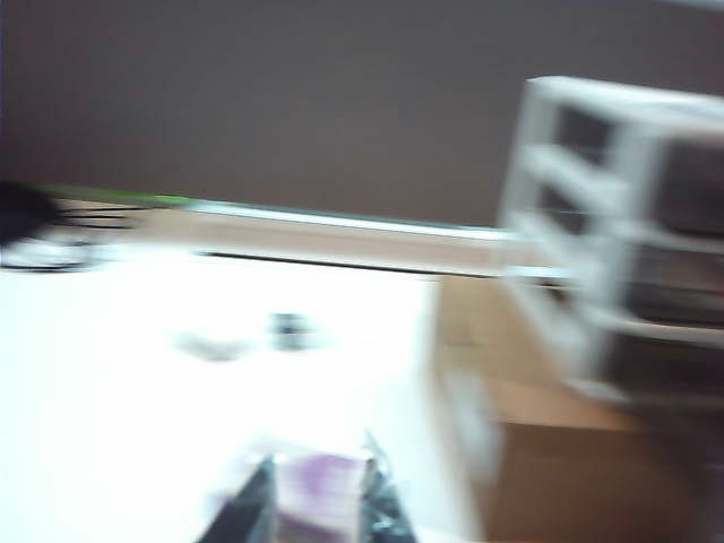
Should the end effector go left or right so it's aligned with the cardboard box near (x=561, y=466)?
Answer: Right
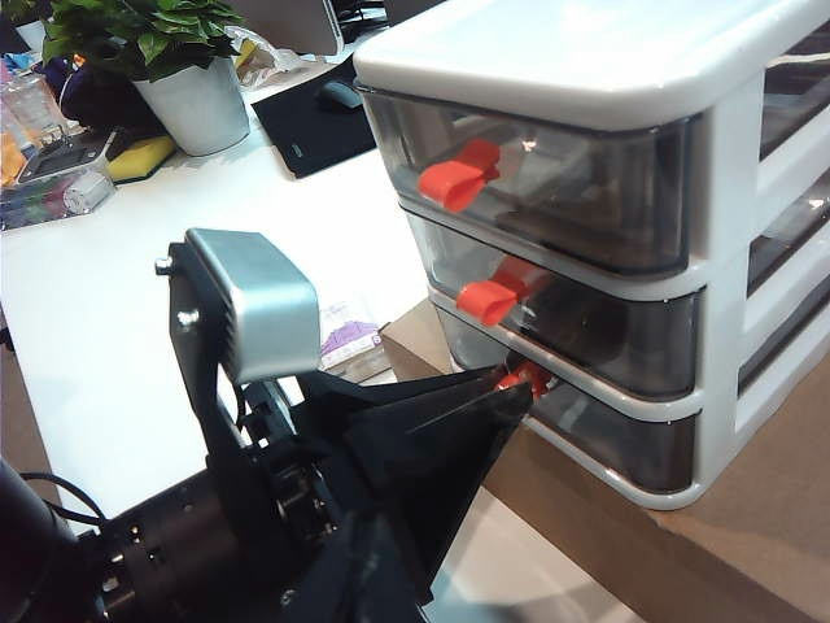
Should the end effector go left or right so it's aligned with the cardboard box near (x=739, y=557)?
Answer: Right
